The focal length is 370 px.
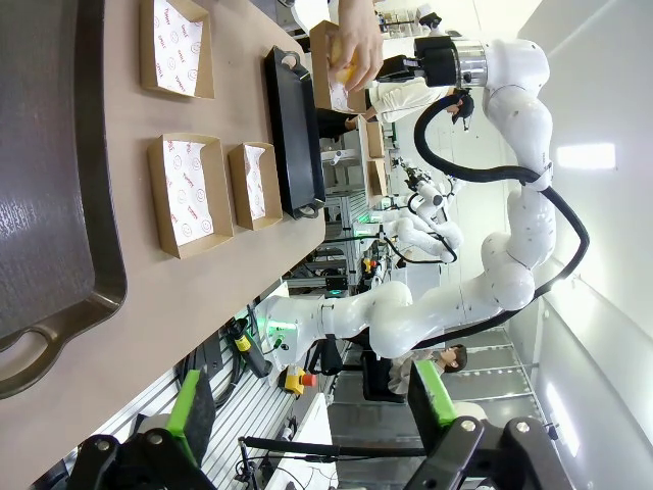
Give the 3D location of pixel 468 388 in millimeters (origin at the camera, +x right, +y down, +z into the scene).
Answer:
(1717, 1651, 3959)

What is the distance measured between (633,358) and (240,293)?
273.9 centimetres

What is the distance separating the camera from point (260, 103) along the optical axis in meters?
0.694

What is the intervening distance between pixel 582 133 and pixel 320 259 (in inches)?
96.86

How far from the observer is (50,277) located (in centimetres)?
25.0

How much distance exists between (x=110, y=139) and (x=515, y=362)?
16.169 ft

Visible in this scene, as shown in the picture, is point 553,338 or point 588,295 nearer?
point 588,295

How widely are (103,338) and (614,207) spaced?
303.3cm

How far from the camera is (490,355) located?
4410mm

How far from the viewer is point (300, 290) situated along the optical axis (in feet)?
8.708

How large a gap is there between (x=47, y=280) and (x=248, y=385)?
2.296ft

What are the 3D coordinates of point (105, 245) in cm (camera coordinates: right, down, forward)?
(-20.3, -0.4, 30.1)

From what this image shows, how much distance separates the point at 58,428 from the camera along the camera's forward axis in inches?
9.15

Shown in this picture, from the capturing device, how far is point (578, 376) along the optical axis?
269.1 centimetres

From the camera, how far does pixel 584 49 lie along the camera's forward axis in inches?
83.33

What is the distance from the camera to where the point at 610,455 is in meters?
1.902

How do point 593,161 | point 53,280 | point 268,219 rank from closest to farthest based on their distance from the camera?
1. point 53,280
2. point 268,219
3. point 593,161

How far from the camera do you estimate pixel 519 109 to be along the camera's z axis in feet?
1.614

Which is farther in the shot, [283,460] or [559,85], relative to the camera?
[559,85]

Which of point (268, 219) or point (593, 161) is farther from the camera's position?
point (593, 161)

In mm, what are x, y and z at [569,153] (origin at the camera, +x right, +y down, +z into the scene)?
(2230, -874, 2760)

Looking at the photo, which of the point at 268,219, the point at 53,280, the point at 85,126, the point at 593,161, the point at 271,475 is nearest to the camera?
the point at 53,280

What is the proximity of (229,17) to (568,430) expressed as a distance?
3928 millimetres
